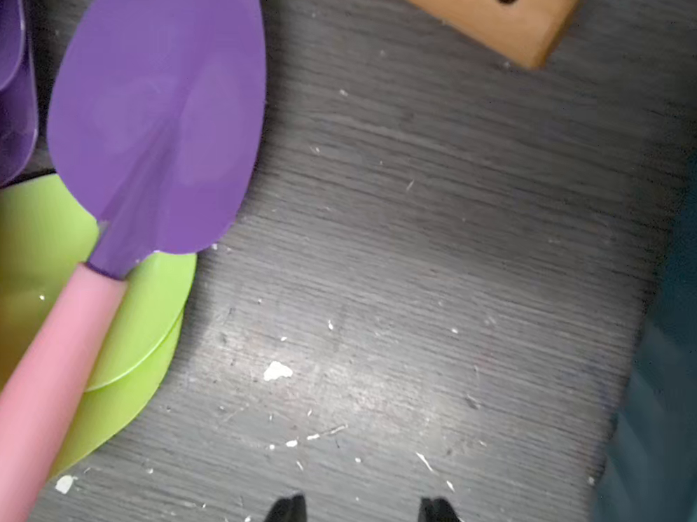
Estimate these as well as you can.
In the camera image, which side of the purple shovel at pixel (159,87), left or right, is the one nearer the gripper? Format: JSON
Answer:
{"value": "right"}
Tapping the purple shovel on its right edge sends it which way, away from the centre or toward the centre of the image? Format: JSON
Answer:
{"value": "away from the centre"}
